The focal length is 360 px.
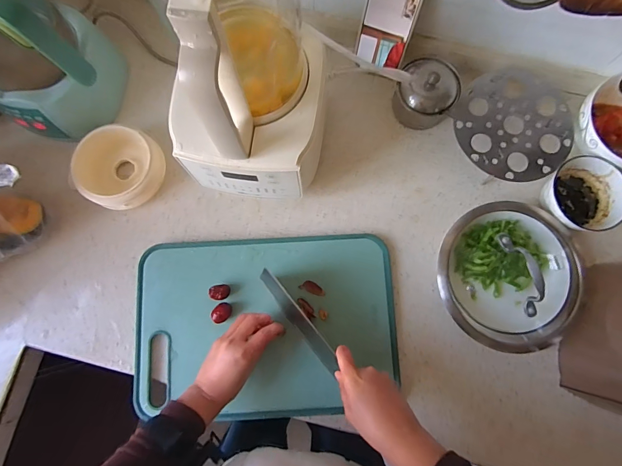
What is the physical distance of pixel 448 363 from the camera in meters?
0.509

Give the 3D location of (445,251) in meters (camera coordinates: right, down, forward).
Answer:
(0.190, 0.026, 0.504)

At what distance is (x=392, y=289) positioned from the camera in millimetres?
521

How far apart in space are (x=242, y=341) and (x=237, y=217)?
0.188 metres

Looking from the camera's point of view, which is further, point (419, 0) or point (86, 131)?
point (86, 131)

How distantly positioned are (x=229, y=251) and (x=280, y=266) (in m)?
0.079

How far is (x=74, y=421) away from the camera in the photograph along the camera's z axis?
66.9 cm

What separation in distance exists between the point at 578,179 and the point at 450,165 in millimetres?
192

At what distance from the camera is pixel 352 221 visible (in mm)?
546

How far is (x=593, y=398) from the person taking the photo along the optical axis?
486 mm

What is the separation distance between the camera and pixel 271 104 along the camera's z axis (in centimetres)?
41.3

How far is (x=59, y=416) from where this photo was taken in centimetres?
65.3

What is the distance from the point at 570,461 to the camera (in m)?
0.492

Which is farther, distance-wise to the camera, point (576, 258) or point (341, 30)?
point (341, 30)

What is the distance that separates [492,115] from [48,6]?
2.042ft

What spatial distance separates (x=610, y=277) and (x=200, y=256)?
0.580 m

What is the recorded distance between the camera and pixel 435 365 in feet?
1.670

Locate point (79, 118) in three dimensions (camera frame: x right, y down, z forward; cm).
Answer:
(-32.8, -16.3, 51.2)

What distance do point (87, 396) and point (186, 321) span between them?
359mm

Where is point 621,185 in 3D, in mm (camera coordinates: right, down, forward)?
(437, -67, 504)

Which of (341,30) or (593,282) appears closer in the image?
(593,282)
